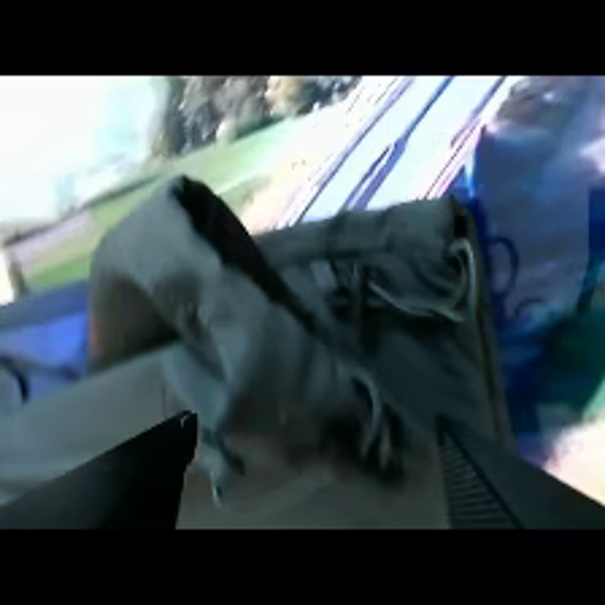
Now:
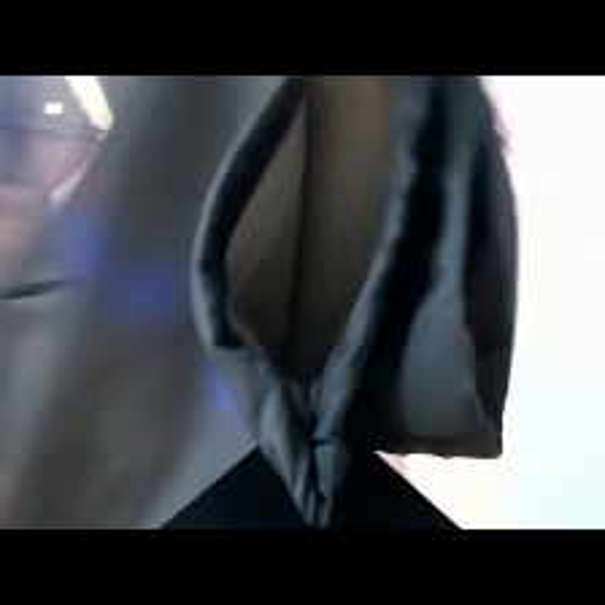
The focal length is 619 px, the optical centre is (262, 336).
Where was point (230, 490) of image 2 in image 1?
on the gripper
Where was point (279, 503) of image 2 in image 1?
on the gripper
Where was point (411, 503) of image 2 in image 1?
on the gripper
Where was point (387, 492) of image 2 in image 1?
on the gripper
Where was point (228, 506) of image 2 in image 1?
on the gripper
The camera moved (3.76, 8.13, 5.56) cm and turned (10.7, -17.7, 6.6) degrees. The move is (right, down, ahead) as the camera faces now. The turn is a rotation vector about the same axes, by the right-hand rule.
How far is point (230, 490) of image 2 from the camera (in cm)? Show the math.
Match in image 1: it moves with the camera, so can't triangulate
Estimated depth ≈ 11.7 cm
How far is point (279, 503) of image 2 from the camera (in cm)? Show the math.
Match in image 1: it moves with the camera, so can't triangulate
Estimated depth ≈ 11.4 cm
